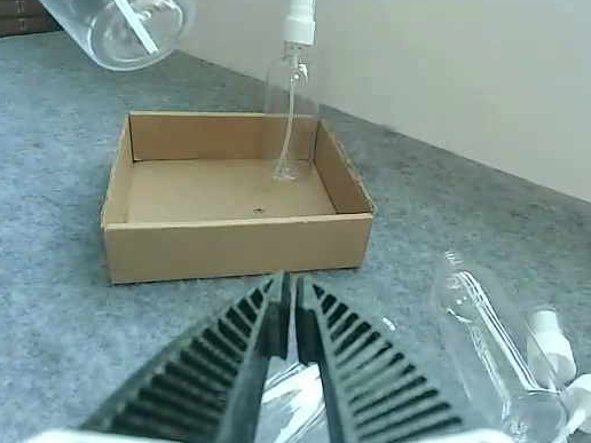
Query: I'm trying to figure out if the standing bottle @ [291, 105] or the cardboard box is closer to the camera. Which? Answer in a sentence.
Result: The cardboard box is the nearer one.
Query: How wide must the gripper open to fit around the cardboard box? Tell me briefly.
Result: Something like 15.6cm.
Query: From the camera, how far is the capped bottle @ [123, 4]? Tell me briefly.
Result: Depth: 15.3cm.
